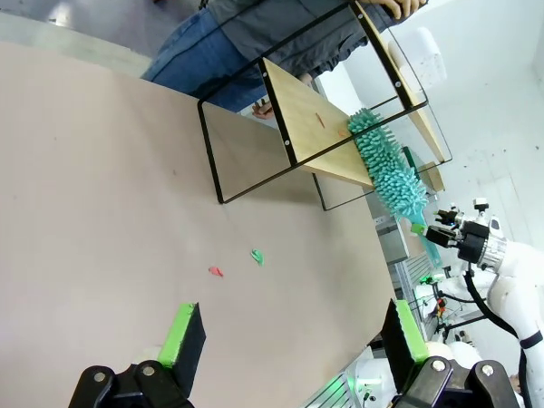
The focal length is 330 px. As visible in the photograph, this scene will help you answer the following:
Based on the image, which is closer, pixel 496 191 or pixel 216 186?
pixel 216 186

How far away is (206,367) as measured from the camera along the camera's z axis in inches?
16.27

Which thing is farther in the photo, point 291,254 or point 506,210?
point 506,210

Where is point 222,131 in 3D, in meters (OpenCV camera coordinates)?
(-0.105, -0.154, 0.680)

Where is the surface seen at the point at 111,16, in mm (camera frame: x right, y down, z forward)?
(-872, -1029, 1430)

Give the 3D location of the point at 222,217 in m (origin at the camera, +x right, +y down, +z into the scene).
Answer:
(-0.088, 0.023, 0.575)

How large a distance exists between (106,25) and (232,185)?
1407 mm

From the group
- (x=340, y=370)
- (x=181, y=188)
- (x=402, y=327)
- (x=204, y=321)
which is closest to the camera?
(x=402, y=327)

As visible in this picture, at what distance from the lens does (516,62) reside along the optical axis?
269.2 cm

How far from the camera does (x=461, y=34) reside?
2.378 metres

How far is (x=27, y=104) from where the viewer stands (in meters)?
0.339

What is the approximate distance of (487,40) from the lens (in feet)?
7.990

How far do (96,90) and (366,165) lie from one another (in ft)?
1.894

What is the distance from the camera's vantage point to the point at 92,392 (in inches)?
3.03

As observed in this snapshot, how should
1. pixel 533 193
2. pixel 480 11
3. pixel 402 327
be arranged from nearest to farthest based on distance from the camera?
1. pixel 402 327
2. pixel 480 11
3. pixel 533 193

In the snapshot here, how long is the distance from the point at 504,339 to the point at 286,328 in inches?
134.49

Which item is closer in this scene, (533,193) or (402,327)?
(402,327)

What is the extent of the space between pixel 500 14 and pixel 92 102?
3.282 m

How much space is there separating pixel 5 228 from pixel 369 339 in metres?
0.909

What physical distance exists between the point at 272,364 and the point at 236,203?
1.001 ft

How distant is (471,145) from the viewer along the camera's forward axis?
327.3 centimetres

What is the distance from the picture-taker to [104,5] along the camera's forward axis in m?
1.413

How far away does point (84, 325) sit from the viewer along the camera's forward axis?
30.8cm
